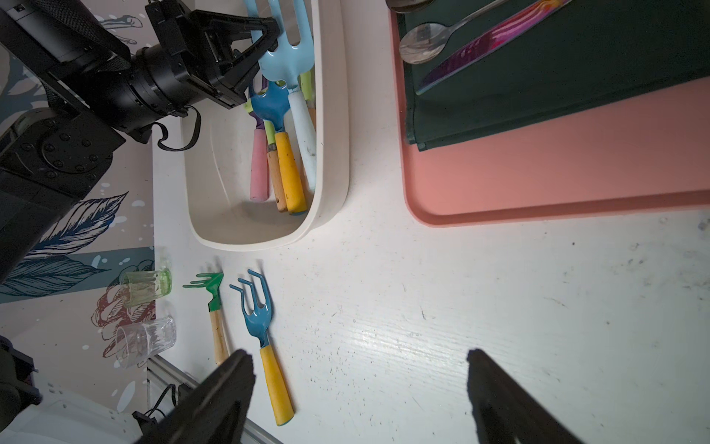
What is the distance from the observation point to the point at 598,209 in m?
0.18

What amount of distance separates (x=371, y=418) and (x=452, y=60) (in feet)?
1.22

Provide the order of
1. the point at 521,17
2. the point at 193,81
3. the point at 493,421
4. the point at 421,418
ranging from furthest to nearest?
the point at 421,418, the point at 193,81, the point at 521,17, the point at 493,421

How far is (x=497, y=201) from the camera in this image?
0.22 metres

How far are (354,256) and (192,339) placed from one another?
0.47m

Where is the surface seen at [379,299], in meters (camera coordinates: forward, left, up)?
(0.290, -0.027, -0.087)

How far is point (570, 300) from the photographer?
19.6 cm

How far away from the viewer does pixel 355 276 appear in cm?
30.7

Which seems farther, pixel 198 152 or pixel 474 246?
pixel 198 152

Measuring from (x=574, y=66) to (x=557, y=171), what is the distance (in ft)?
0.23

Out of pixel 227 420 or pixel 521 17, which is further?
pixel 521 17

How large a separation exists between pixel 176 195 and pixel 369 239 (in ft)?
1.72

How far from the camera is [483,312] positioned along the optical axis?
0.23 m

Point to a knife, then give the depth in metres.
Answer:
(492, 40), 0.217 metres

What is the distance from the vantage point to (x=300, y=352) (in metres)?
0.36

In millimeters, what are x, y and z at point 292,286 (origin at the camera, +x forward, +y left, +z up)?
(369, 93, -92)

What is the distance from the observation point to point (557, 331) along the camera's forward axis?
0.20m

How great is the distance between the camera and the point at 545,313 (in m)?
0.20

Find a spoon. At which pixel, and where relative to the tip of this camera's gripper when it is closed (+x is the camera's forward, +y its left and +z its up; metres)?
(422, 44), offset (0.143, -0.063, 0.207)
